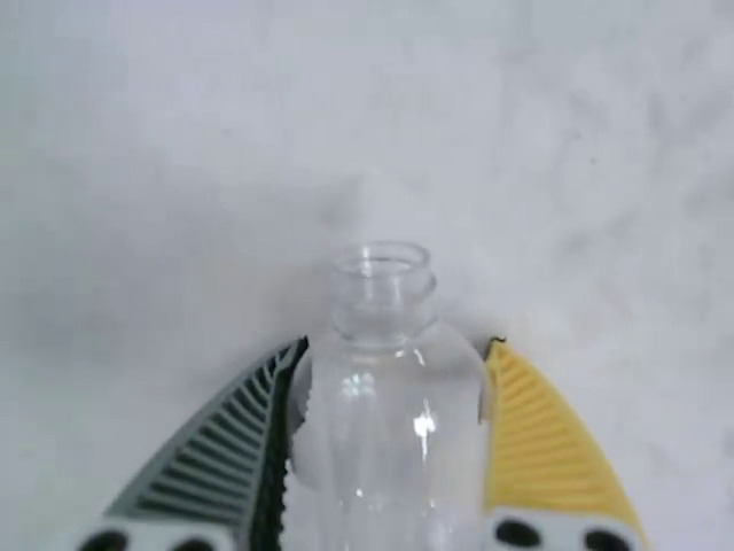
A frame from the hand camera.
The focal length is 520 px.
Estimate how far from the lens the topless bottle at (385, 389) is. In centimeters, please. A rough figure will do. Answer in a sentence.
From the lens, the topless bottle at (385, 389) is about 11 cm away.
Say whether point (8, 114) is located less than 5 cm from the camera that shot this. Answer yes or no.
No.
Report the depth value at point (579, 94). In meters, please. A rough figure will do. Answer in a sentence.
Looking through the camera, point (579, 94) is about 0.11 m away.
